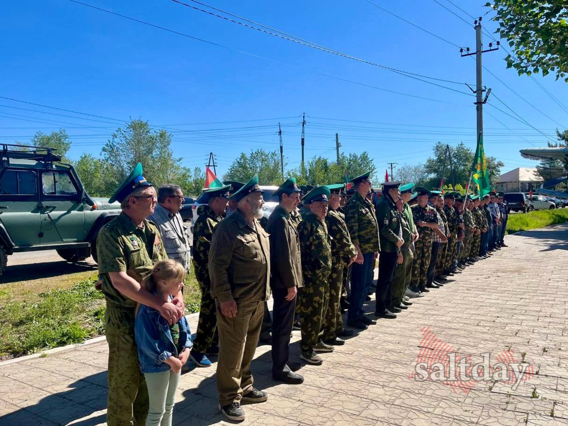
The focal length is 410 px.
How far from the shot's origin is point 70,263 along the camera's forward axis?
34.6ft

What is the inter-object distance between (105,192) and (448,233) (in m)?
42.6

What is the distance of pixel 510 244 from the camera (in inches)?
612

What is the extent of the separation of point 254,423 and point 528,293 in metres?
6.36

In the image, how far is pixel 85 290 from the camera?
7.10 m

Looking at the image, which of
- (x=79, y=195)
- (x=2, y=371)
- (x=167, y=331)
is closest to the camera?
(x=167, y=331)

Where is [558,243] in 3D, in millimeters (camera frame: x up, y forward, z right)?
(-1135, 15194, 10151)

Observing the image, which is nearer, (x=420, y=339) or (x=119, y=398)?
(x=119, y=398)

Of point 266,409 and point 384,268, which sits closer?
point 266,409

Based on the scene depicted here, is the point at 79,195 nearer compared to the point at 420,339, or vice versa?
the point at 420,339

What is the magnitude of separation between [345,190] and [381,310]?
3.25 metres

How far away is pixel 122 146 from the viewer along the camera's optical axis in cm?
4343

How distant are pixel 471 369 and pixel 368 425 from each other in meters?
1.62

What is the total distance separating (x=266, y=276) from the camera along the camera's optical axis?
346 centimetres

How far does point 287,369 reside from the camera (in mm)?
3936

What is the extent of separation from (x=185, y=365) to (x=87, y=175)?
4648cm

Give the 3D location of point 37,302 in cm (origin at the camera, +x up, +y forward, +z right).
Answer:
(-141, 642, -389)

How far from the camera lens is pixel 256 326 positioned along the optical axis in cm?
354

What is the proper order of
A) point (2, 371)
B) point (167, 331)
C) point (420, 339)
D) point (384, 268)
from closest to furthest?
1. point (167, 331)
2. point (2, 371)
3. point (420, 339)
4. point (384, 268)

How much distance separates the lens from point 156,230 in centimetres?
292

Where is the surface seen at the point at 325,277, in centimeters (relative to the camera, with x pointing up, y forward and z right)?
(-70, 441, 45)

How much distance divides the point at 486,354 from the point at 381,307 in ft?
5.98

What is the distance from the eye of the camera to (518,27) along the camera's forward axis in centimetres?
1093
